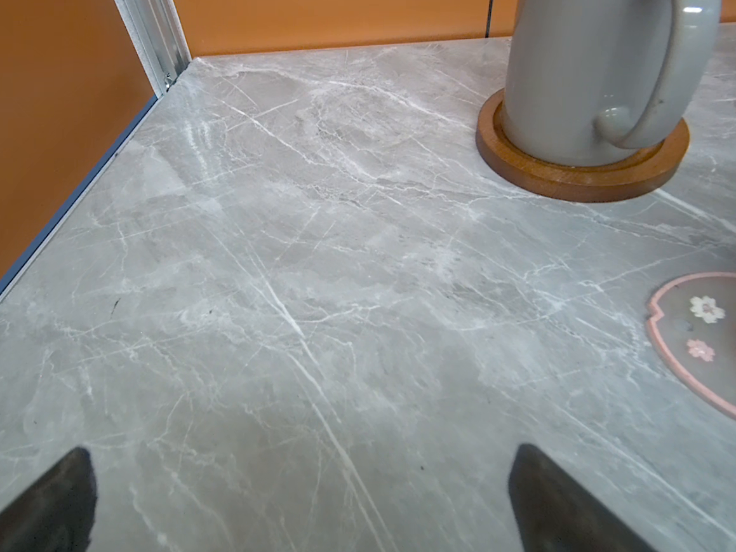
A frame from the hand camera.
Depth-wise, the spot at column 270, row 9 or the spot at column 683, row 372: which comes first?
the spot at column 683, row 372

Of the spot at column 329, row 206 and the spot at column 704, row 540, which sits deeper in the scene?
the spot at column 329, row 206

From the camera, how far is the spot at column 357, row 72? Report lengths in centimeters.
35.7 cm

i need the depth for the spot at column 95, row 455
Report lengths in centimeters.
17.7 cm

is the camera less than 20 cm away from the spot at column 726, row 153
no

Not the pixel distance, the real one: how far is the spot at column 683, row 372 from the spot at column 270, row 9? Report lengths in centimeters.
42.6 cm

